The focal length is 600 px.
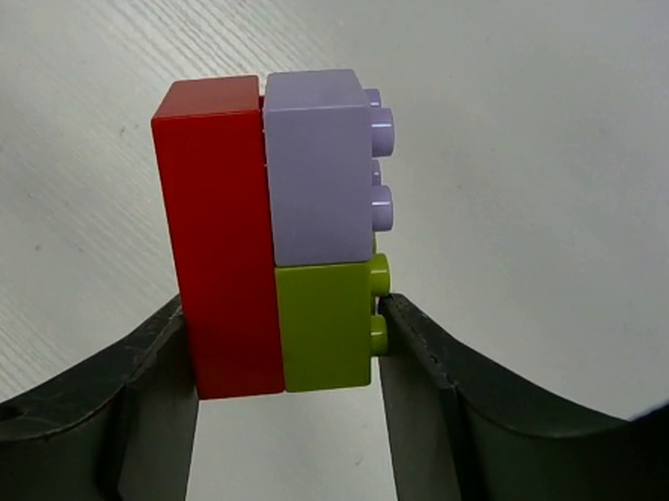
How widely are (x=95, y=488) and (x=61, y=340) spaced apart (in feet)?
0.729

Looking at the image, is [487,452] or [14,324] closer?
[487,452]

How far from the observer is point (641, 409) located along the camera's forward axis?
0.305 meters

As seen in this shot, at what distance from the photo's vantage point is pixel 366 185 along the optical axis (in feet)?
0.359

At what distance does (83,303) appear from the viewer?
0.889ft

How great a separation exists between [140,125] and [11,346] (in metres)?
0.120

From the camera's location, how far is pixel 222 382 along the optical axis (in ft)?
0.419

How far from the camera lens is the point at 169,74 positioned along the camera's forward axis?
28.1cm

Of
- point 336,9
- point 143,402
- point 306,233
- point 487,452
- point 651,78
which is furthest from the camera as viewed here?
point 651,78

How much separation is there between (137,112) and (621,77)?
24.6cm

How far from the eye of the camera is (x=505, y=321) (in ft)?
0.978

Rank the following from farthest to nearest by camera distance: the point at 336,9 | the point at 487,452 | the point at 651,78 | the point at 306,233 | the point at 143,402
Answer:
the point at 651,78 → the point at 336,9 → the point at 306,233 → the point at 143,402 → the point at 487,452

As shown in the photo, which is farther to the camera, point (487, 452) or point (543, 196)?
point (543, 196)

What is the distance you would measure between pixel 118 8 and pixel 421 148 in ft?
0.541

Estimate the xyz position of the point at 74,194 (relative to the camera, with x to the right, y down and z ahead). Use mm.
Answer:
(-124, -26, 272)

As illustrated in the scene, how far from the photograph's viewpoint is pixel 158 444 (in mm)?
100

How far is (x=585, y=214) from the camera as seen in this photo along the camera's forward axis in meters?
0.306

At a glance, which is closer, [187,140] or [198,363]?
[187,140]

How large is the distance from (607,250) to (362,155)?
0.787 feet

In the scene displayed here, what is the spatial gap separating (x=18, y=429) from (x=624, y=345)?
0.301m

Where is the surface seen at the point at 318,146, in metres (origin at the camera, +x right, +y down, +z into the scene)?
(-0.003, -0.019, 0.105)

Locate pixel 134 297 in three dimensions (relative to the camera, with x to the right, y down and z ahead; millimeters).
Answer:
(-94, 22, 274)

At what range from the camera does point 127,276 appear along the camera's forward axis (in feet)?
0.900
